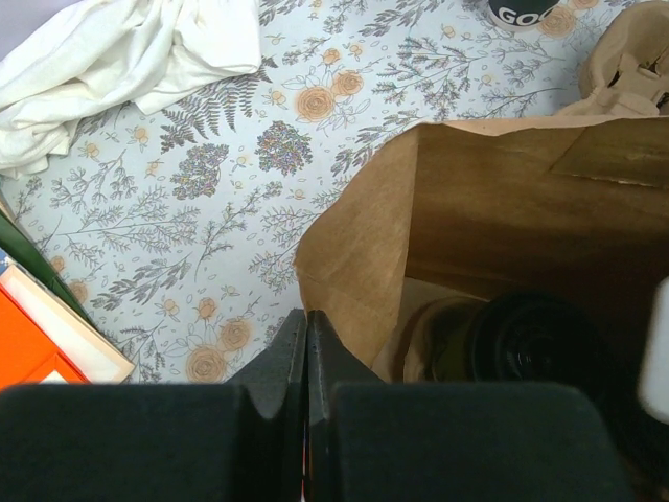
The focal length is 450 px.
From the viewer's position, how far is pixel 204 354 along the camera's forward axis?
42.6 cm

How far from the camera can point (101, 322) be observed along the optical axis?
440 millimetres

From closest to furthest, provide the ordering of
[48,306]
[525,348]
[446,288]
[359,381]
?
[359,381] → [525,348] → [446,288] → [48,306]

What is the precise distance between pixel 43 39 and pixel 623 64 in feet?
1.877

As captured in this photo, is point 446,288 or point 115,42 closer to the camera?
point 446,288

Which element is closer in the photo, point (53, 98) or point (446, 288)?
point (446, 288)

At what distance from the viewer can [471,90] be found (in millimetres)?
464

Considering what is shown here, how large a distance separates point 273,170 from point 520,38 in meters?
0.291

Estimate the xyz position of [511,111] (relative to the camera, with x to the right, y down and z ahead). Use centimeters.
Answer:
(17.7, -13.9, 45.6)

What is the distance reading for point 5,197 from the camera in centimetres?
47.8

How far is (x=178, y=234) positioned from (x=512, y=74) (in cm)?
37.9

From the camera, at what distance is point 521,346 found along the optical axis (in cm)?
27.4

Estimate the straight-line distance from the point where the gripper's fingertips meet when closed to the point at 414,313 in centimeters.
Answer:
22.4

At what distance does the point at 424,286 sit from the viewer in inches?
13.62

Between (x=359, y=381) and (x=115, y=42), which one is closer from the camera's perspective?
(x=359, y=381)

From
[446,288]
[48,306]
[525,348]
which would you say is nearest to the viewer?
[525,348]

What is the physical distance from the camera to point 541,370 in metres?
0.271

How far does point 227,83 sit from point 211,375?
1.016 ft

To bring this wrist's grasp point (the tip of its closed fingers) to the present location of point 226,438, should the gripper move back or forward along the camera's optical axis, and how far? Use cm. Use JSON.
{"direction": "back", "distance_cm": 11.6}

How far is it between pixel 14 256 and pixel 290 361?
457mm

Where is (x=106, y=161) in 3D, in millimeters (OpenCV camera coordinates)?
(-250, -98, 479)

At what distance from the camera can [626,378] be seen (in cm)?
26.0

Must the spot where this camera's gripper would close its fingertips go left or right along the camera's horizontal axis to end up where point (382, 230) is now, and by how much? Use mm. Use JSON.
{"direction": "right", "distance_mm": 24}

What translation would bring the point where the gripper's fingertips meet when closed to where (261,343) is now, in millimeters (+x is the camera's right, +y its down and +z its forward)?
(-61, 68, 275)

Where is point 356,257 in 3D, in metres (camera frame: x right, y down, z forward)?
(0.007, 0.002, 0.150)

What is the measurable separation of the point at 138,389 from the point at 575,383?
28.8 centimetres

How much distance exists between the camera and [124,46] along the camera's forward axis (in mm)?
452
